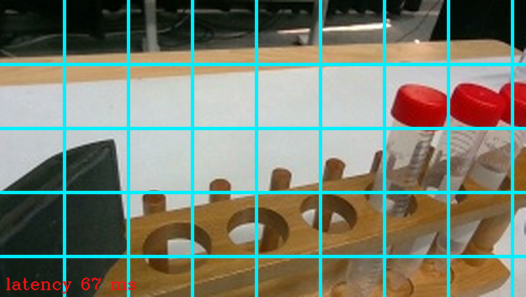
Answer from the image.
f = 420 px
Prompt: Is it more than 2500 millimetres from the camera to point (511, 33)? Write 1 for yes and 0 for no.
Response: 0

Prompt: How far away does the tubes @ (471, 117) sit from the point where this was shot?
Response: 159 millimetres

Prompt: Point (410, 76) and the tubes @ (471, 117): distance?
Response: 335 millimetres

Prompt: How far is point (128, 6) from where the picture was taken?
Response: 2132 millimetres

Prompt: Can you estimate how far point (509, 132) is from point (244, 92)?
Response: 269 millimetres

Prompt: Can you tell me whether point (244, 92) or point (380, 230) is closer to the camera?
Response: point (380, 230)

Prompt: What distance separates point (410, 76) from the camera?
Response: 474 millimetres

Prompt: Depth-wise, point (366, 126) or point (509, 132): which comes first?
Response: point (509, 132)

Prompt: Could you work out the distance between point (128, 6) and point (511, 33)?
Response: 1749 millimetres

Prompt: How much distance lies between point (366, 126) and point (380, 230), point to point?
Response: 231 millimetres

